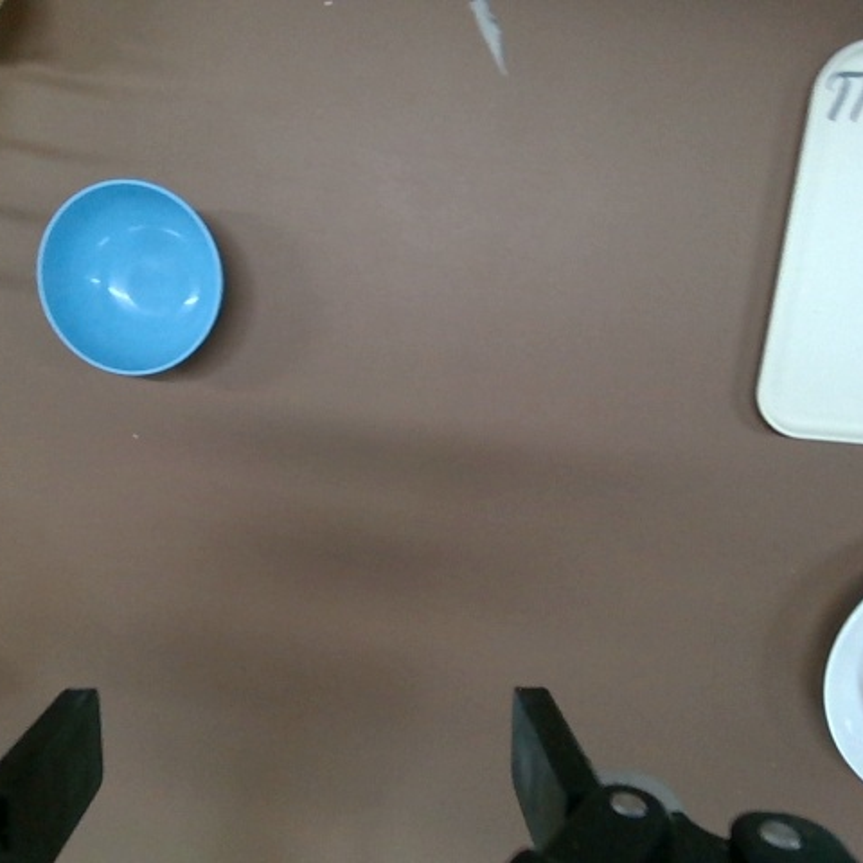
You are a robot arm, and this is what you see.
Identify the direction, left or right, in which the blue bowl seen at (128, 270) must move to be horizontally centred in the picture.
right
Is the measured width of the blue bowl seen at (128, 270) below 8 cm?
no
